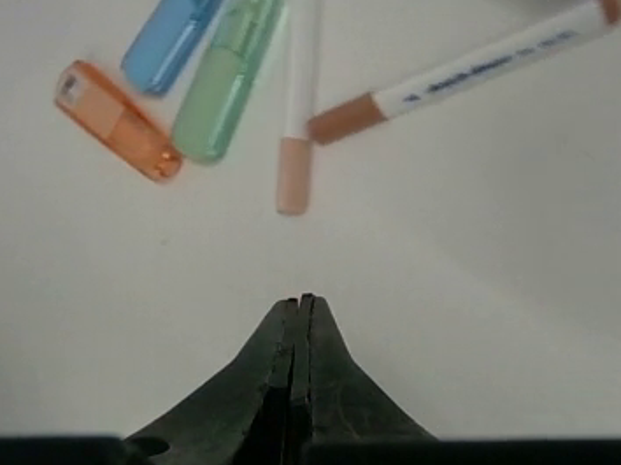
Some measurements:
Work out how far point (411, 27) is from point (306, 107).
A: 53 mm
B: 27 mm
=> A: 53 mm
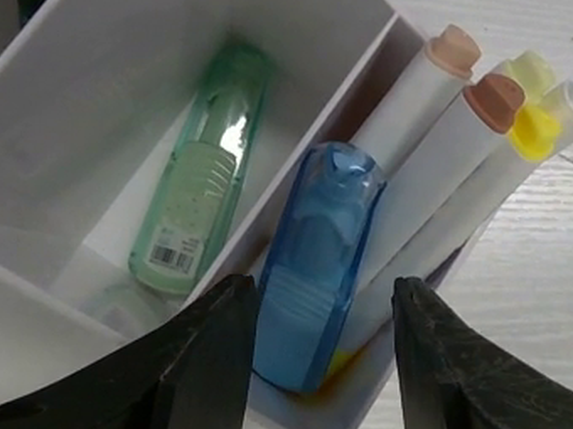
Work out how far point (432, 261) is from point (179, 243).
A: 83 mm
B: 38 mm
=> A: 83 mm
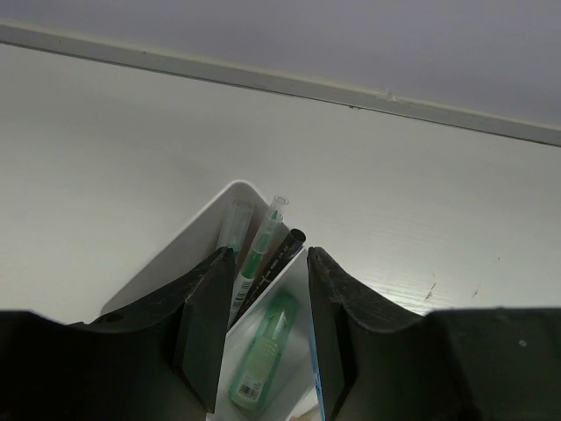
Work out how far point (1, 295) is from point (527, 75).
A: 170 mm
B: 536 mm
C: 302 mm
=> B: 536 mm
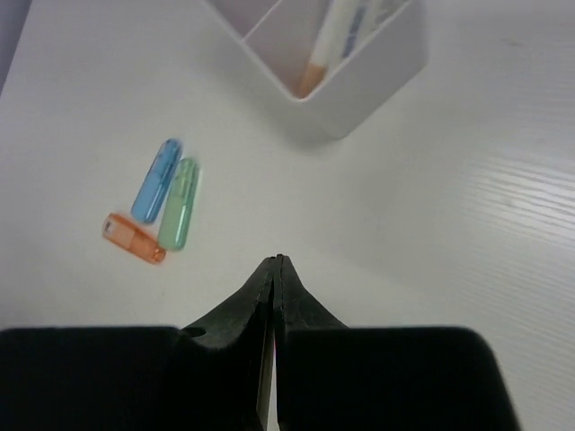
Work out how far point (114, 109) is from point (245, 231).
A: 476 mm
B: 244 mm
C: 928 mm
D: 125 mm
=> B: 244 mm
